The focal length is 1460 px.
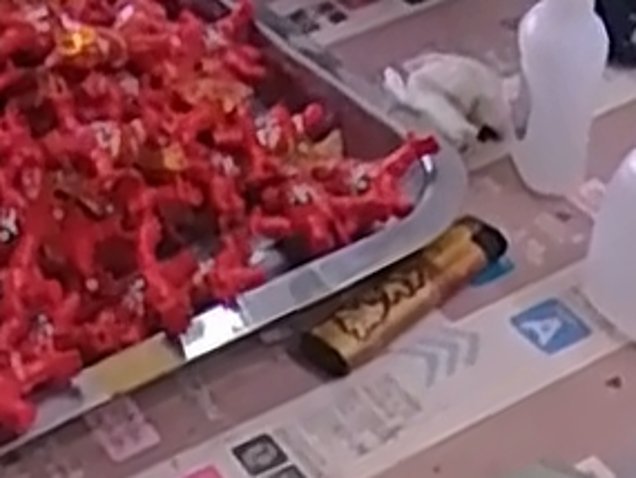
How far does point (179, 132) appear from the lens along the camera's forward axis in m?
0.477

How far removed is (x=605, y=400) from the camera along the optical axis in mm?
444

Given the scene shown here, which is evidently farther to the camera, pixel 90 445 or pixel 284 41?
pixel 284 41

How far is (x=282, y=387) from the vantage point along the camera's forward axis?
1.463ft

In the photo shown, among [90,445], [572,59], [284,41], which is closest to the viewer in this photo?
[90,445]

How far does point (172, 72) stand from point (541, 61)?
0.125m

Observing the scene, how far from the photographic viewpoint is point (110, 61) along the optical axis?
0.471 metres

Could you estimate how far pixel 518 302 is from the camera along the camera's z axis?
0.476 metres

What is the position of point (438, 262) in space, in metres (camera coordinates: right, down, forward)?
(0.038, 0.007, 0.469)

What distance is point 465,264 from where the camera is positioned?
476 mm

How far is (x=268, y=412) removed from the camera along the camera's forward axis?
43.8 cm

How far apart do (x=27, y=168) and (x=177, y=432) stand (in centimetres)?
9.1

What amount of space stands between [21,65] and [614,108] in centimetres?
22.7

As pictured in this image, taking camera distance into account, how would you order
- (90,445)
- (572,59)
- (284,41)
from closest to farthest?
(90,445)
(572,59)
(284,41)

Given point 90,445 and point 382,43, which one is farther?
point 382,43

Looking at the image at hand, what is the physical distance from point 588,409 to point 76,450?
0.152 metres

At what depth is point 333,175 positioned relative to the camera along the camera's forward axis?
0.489m

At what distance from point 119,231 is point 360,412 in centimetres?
9.3

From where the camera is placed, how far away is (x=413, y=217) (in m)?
0.468

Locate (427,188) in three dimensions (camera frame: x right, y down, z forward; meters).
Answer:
(0.035, -0.016, 0.477)

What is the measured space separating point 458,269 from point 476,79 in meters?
0.092

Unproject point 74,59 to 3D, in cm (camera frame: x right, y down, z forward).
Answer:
(-7.8, -5.8, 46.1)
